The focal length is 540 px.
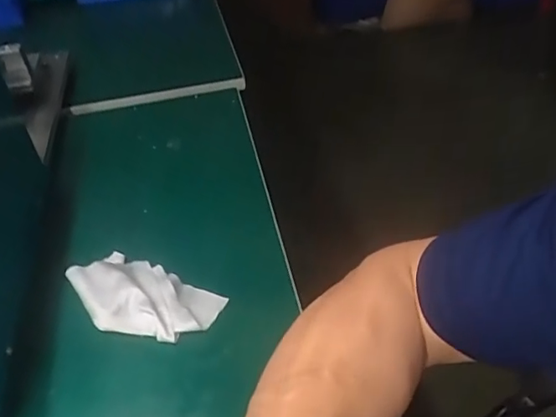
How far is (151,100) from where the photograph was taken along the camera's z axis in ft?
2.438

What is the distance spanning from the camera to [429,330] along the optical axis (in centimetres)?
35.3

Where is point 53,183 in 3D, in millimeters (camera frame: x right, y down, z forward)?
(-234, -26, 569)

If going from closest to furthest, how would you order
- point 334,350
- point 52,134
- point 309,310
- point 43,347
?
point 334,350, point 309,310, point 43,347, point 52,134

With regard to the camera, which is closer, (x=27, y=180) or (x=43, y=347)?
(x=43, y=347)

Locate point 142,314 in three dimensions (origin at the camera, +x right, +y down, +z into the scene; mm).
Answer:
(-106, 83, 426)

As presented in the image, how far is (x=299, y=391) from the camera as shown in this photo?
0.300m

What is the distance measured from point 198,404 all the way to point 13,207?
264 millimetres

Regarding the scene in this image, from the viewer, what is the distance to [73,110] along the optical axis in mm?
728

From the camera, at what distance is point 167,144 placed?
64.2 centimetres

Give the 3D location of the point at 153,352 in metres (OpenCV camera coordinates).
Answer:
(-0.095, 0.110, 0.416)

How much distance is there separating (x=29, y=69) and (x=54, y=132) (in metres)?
0.091

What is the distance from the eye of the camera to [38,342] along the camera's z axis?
43.1cm

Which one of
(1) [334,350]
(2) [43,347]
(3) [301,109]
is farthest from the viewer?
(3) [301,109]

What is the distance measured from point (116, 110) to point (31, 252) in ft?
0.889

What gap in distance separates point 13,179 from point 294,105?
32.9 centimetres

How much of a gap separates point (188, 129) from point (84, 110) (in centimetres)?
17.2

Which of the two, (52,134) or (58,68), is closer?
(52,134)

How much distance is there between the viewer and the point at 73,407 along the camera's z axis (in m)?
0.383

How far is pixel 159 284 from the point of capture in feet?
1.501

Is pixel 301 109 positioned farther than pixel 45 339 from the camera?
Yes

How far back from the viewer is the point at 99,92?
4.177 feet

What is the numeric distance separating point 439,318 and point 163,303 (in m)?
0.216
